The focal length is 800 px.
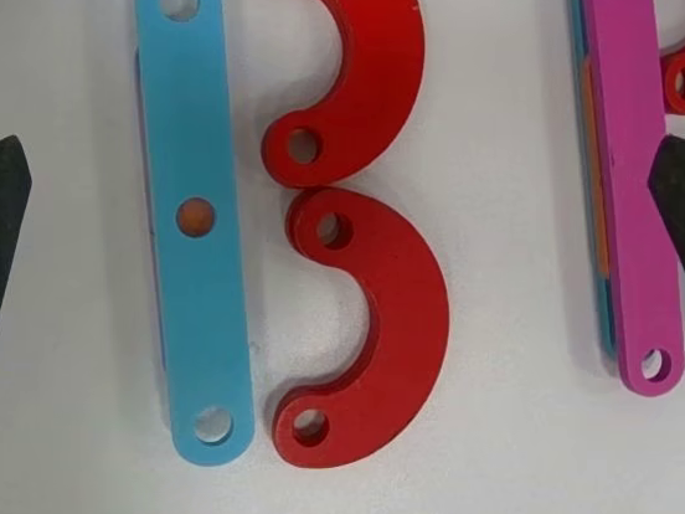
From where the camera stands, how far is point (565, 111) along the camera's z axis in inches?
9.02

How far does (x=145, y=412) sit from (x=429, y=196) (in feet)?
0.305

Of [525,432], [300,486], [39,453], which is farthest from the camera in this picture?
[525,432]

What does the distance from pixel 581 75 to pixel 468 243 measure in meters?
0.059

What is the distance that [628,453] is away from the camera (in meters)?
0.248

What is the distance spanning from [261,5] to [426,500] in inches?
5.52

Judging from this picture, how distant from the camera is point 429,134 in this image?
0.217 meters

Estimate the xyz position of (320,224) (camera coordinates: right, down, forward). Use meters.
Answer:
(-0.006, -0.009, 0.205)

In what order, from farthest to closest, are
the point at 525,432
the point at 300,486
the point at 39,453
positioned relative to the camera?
1. the point at 525,432
2. the point at 300,486
3. the point at 39,453

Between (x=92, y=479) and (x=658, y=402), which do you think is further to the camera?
(x=658, y=402)

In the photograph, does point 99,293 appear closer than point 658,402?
Yes

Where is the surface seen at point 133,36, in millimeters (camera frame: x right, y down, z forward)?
(-51, -53, 188)

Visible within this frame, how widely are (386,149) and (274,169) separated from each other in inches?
1.17

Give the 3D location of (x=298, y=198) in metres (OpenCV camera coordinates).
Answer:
(-0.012, -0.015, 0.203)

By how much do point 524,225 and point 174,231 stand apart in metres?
0.100

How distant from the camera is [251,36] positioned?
0.197 meters

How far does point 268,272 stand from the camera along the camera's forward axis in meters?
0.206

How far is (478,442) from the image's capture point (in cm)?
23.1

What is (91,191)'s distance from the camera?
189 millimetres

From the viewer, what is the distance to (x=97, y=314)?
7.58 inches

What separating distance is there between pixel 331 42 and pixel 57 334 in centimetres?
10.0

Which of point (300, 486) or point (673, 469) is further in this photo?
point (673, 469)

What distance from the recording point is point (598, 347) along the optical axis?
0.241 meters
